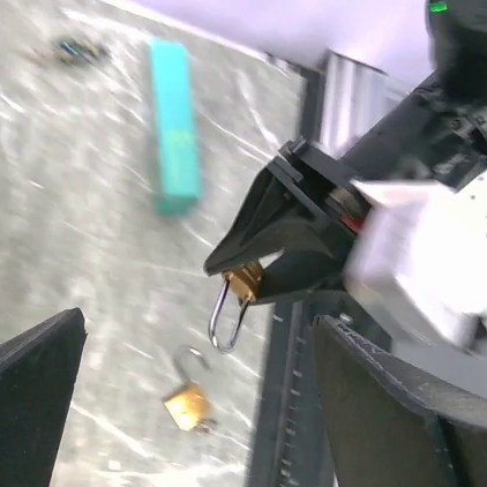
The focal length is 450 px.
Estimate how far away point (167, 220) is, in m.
0.500
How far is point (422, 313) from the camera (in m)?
0.151
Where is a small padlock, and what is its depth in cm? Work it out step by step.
Pixel: (189, 407)
Opposite edges: (184, 346), (189, 429)
Apparent size = √((189 - 184)² + (429 - 346)²) = 83 px
Real size ≈ 8.2 cm
Distance = focal length × real size / apparent size = 450 × 8.2 / 83 = 44.5 cm
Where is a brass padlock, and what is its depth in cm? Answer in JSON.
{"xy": [244, 281], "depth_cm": 29.2}
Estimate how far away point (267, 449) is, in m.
0.478
